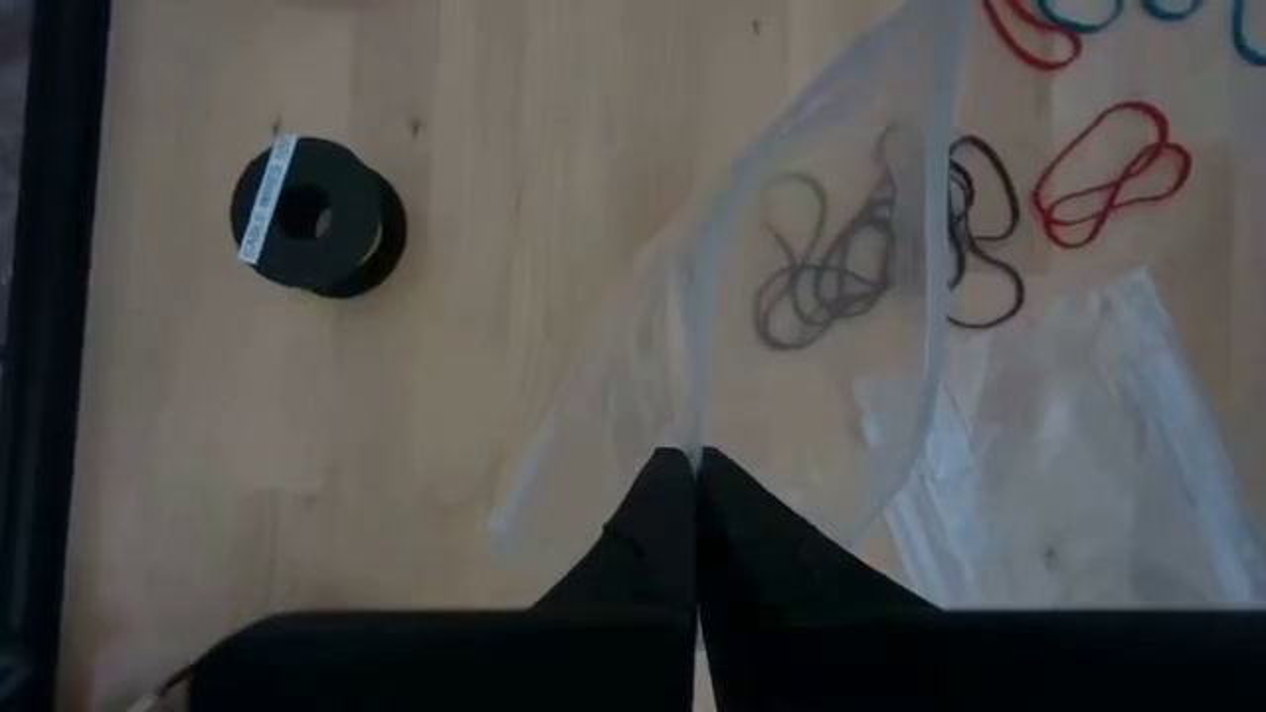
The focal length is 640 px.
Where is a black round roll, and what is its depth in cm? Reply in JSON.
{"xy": [319, 208], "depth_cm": 29.1}
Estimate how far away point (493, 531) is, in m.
0.307
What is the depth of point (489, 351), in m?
0.310
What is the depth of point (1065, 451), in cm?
30.0
